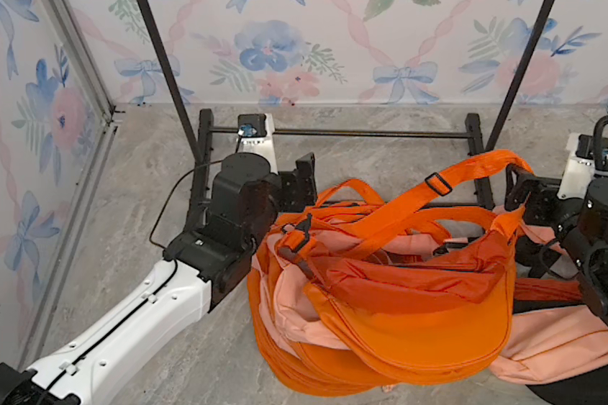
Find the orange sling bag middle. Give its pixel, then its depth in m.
(299, 372), 0.832 m
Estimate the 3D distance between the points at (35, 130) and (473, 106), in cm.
91.4
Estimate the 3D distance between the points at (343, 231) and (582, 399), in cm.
43.2
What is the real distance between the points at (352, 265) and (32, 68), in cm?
71.2
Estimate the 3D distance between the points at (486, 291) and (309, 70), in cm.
66.8
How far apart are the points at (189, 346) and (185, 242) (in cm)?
37.0
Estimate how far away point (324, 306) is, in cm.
75.8
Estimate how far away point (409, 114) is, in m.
1.23
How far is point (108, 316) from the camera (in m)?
0.50
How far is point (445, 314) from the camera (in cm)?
72.1
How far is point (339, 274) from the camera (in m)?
0.74
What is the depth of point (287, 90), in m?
1.24
